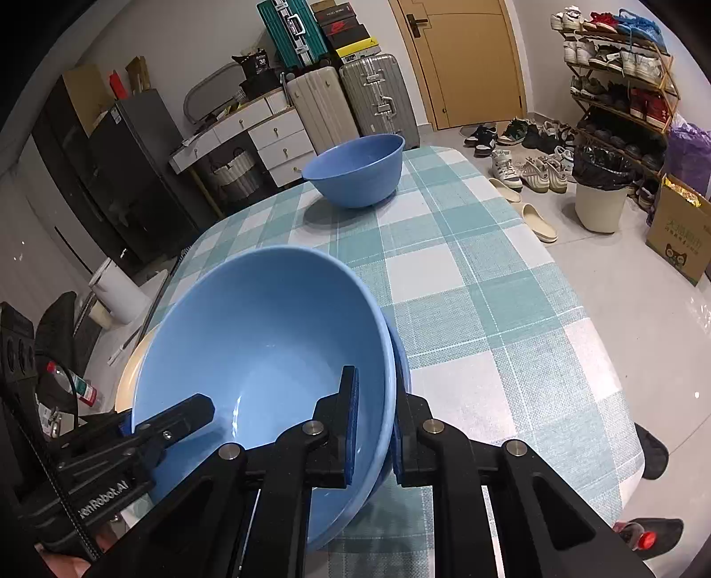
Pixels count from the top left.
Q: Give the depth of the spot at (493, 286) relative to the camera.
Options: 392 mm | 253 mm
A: 253 mm
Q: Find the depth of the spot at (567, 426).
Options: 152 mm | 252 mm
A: 152 mm
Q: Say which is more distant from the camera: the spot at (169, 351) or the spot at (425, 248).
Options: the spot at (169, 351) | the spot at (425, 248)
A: the spot at (425, 248)
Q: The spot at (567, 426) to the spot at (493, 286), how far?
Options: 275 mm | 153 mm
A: 153 mm
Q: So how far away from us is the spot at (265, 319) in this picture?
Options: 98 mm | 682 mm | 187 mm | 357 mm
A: 187 mm
